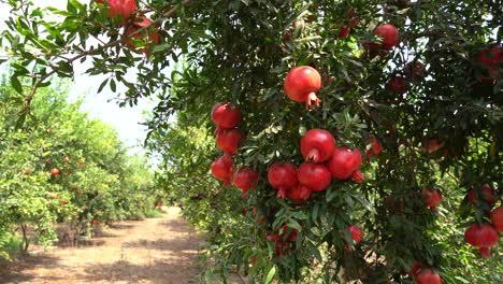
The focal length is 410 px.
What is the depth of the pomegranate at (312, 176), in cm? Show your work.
Endpoints: (297, 176), (331, 176)
Real span ~ 9.6 cm
Span in pixels = 331 - 297 = 34 px
Distance from the camera = focal length * real span / span in pixels = 410 * 9.6 / 34 = 115.8 cm
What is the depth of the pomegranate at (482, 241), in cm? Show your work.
Endpoints: (465, 230), (490, 253)
Real span ~ 12.9 cm
Span in pixels = sqrt((490 - 465)**2 + (253 - 230)**2) = 34 px
Distance from the camera = focal length * real span / span in pixels = 410 * 12.9 / 34 = 155.6 cm
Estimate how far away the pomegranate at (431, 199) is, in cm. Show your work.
Endpoints: (432, 189), (432, 208)
Real span ~ 8.3 cm
Span in pixels = 208 - 189 = 19 px
Distance from the camera = focal length * real span / span in pixels = 410 * 8.3 / 19 = 179.1 cm
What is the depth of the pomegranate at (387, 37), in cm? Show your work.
Endpoints: (386, 23), (386, 48)
Real span ~ 9.9 cm
Span in pixels = 48 - 23 = 25 px
Distance from the camera = focal length * real span / span in pixels = 410 * 9.9 / 25 = 162.4 cm
